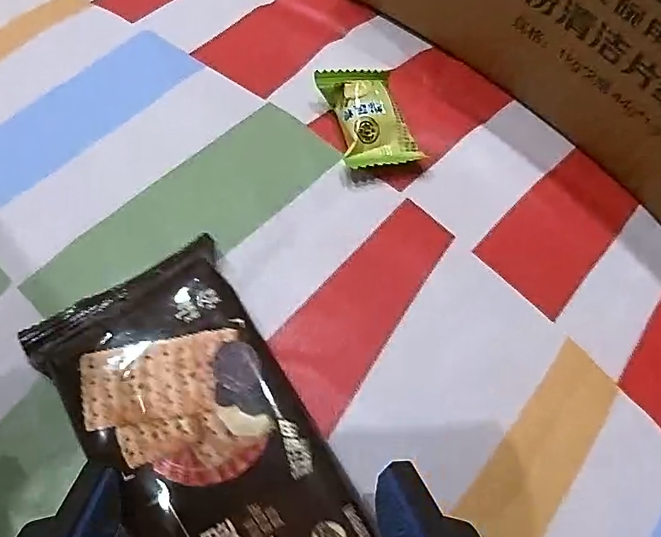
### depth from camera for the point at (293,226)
0.167 m.

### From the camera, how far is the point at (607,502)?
0.140 m.

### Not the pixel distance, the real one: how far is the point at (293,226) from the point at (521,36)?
0.125 m.

